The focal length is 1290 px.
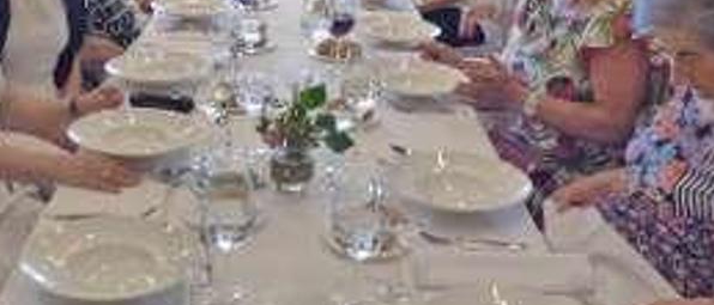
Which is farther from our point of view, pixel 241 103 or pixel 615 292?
pixel 241 103

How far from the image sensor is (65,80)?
327 centimetres

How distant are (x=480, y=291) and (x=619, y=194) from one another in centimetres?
78

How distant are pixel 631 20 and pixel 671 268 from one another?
0.61 meters

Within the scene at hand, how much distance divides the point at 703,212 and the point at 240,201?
2.36 feet

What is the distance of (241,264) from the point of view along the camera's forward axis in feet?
5.85

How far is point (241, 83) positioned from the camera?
270 cm

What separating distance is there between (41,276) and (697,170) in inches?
40.7

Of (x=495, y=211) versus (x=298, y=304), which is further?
(x=495, y=211)

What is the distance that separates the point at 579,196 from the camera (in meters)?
2.43

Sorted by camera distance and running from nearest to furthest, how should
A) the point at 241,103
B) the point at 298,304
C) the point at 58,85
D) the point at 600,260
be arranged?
the point at 298,304 < the point at 600,260 < the point at 241,103 < the point at 58,85

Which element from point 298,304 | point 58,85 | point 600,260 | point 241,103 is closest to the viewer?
point 298,304

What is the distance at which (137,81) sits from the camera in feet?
8.67

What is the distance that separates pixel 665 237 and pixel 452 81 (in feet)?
2.60

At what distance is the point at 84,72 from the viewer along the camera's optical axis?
3.55 m

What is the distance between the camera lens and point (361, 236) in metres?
1.84

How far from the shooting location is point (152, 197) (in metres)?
2.04

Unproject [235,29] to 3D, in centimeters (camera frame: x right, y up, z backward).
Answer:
(-31, 32, -328)

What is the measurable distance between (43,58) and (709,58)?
63.6 inches

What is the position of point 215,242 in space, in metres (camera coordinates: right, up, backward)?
(-0.20, -0.13, -1.84)

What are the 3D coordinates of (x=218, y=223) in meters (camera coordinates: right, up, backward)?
(-0.20, -0.10, -1.88)

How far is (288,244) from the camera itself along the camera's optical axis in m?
1.86

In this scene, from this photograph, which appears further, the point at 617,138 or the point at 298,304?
the point at 617,138
